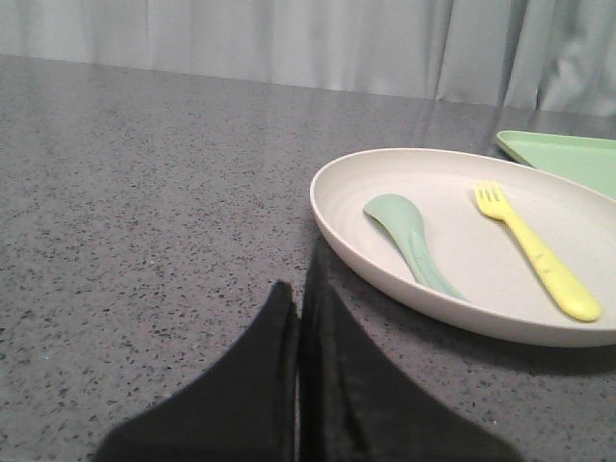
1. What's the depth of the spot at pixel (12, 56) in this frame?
27.7 inches
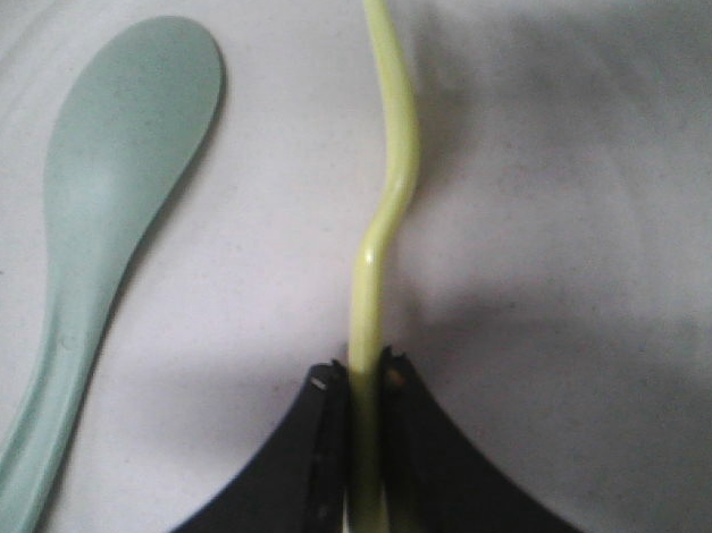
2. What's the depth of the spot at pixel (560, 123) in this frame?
5.1 inches
